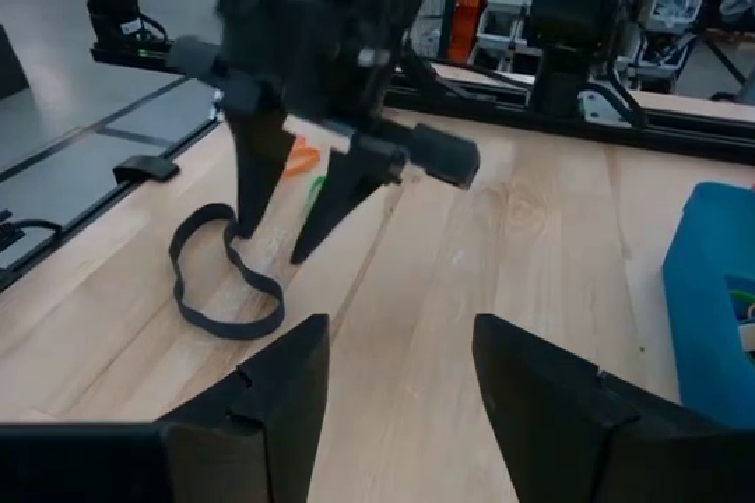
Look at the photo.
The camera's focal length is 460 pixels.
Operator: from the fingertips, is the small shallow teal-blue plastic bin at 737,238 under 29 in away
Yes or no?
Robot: yes
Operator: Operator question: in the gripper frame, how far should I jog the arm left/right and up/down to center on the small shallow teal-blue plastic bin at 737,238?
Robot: right 10.6 in / down 1.9 in
